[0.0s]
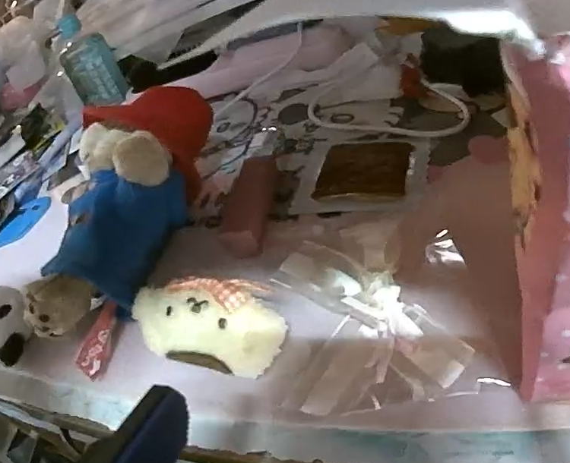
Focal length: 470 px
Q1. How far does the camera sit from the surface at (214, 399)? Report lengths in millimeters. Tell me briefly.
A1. That's 189 millimetres.

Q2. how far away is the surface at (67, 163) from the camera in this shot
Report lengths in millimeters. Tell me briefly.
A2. Roughly 400 millimetres from the viewpoint.

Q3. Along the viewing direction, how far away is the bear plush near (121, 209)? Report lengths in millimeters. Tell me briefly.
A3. 220 millimetres, roughly.

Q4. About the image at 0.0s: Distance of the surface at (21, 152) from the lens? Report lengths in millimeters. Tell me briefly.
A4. 435 millimetres.

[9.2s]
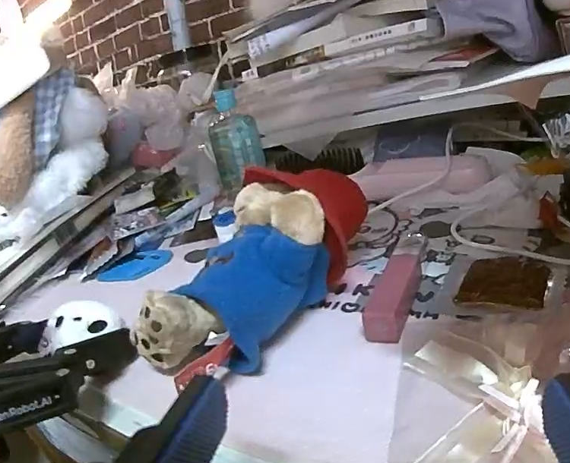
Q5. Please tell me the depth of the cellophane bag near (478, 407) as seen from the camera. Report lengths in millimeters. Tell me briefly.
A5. The cellophane bag near (478, 407) sits about 169 millimetres away.

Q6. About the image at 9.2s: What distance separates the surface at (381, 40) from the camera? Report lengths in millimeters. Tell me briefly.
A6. It's about 420 millimetres away.

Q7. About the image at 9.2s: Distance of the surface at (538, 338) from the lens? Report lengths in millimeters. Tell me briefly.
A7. Looks like 194 millimetres.

